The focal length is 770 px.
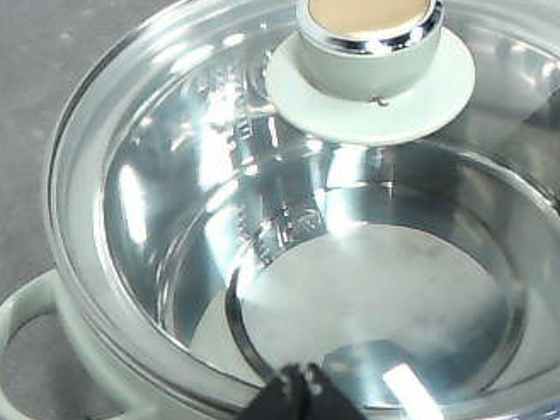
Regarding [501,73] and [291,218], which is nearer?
[501,73]

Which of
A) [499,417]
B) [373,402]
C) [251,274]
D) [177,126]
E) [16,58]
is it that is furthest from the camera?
[16,58]

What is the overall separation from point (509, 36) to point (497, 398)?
0.585ft

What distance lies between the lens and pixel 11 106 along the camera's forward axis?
0.545 m

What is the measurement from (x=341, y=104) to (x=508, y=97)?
0.112 meters

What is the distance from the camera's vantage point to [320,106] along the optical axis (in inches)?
9.95

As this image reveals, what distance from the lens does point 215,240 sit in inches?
14.40

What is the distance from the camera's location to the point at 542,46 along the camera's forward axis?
12.65 inches

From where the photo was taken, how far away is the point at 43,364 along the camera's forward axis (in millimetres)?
402

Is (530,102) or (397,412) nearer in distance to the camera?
(397,412)

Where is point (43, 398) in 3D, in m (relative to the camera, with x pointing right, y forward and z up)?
(-0.118, 0.388, -0.095)

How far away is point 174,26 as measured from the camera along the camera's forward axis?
0.337 metres

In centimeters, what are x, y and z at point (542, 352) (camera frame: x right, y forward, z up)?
(10.8, 31.5, -5.9)

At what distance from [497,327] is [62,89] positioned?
35.4cm

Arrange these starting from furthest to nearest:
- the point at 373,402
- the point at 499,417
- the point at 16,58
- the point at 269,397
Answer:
the point at 16,58 → the point at 373,402 → the point at 499,417 → the point at 269,397

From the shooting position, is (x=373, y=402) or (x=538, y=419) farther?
(x=373, y=402)

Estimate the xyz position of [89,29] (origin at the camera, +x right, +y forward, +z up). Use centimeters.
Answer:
(-14.5, 59.8, 13.7)

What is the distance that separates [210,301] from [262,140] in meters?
0.081

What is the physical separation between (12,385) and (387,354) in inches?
7.57

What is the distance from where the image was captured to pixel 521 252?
342 millimetres

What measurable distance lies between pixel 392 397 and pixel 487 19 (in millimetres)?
166

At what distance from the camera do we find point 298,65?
0.875 feet

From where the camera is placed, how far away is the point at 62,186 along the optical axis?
0.289 m
